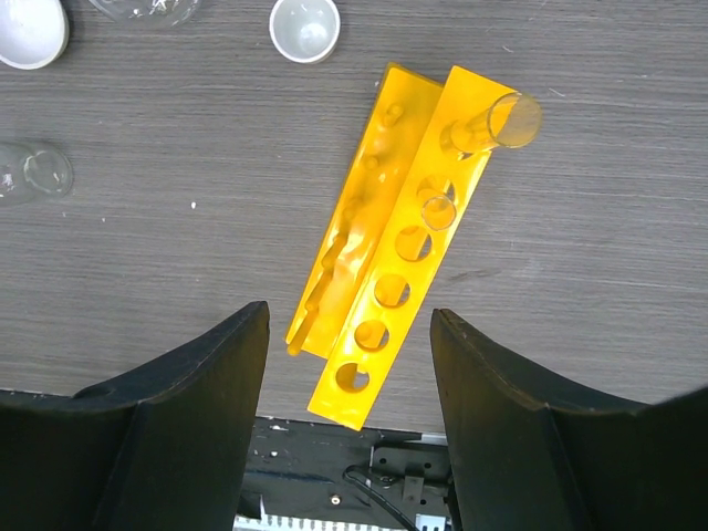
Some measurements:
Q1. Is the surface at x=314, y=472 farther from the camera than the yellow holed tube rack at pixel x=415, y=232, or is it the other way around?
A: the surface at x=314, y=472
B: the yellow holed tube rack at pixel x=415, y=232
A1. A: the surface at x=314, y=472

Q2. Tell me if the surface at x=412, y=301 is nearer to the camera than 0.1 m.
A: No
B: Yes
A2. A: No

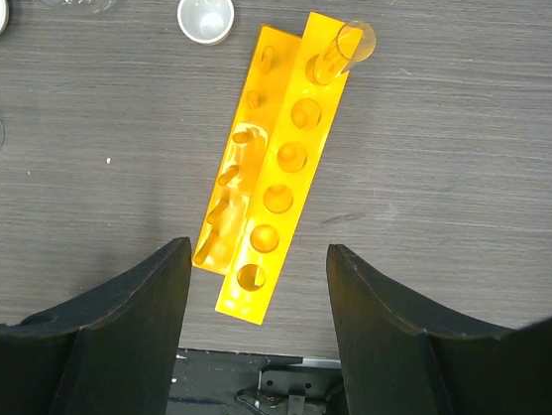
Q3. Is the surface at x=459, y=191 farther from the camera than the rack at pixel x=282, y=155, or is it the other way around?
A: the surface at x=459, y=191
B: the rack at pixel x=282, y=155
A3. A: the surface at x=459, y=191

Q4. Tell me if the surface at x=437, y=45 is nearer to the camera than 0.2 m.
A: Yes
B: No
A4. B: No

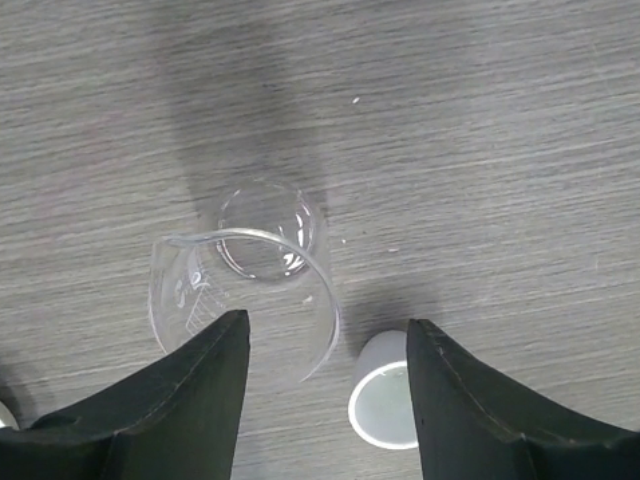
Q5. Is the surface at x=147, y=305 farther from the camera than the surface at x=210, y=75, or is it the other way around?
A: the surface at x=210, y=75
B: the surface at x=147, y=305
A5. B: the surface at x=147, y=305

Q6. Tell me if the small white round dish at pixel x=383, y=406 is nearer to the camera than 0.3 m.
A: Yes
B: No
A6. A: Yes

